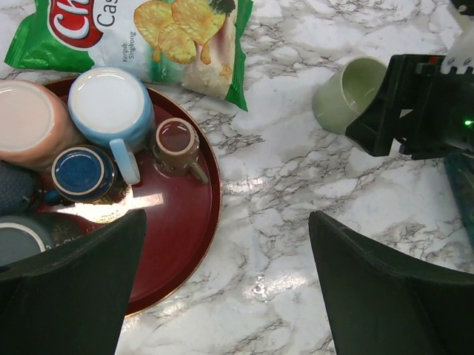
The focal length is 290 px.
In a 180-degree rotated copy of this photo, is the gripper to the left of the handle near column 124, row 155?
Answer: yes
If you're looking at the pink mug near column 38, row 129 in the image and want to look at the handle next, which way do you shift your gaze, left or right?
Answer: right
If the image's left-right axis were reversed, which side of the pink mug near column 38, row 129 would the green mug near column 359, row 81 be on: right or left?
Answer: left
